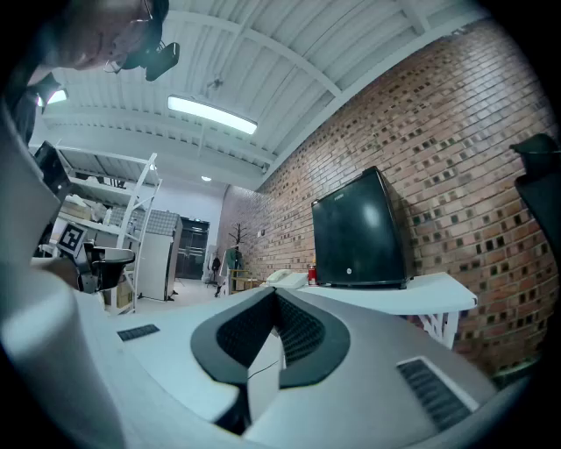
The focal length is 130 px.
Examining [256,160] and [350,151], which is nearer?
[350,151]

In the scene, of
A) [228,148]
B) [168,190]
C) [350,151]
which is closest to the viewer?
[350,151]

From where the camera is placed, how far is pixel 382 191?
0.436 meters

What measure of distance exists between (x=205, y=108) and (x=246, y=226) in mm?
2273

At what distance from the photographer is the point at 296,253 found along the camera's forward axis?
4.585 feet

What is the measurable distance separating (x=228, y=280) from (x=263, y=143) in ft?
8.416

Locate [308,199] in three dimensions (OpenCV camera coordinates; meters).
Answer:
(0.317, -0.259, 1.401)

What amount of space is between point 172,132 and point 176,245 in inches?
94.86

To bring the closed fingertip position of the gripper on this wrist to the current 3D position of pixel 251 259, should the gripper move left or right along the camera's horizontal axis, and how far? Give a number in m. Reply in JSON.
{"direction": "left", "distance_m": 0.506}

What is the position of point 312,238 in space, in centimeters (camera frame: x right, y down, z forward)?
(32.5, 14.2, 124.9)

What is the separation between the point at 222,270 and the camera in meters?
2.221

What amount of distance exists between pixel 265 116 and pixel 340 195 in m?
1.909

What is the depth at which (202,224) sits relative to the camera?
20.138 ft

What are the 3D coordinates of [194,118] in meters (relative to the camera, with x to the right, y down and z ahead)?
(-1.356, -1.678, 1.573)

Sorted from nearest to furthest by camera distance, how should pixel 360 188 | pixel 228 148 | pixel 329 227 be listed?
1. pixel 360 188
2. pixel 329 227
3. pixel 228 148

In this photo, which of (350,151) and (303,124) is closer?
(350,151)

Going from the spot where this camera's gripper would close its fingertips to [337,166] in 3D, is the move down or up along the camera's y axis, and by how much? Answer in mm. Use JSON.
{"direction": "up", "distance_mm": 591}

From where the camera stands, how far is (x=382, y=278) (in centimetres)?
38.3

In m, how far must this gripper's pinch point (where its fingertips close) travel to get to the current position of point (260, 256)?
2.045

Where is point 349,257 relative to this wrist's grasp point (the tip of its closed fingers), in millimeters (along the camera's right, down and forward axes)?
(308, 92, 410)

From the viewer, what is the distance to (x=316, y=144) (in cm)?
142.2

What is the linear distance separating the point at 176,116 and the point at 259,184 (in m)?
1.999

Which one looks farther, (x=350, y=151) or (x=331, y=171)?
(x=331, y=171)

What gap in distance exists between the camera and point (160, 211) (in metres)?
2.272

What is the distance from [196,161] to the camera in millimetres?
2042

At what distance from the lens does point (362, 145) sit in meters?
0.920

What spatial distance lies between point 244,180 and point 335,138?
6.218 ft
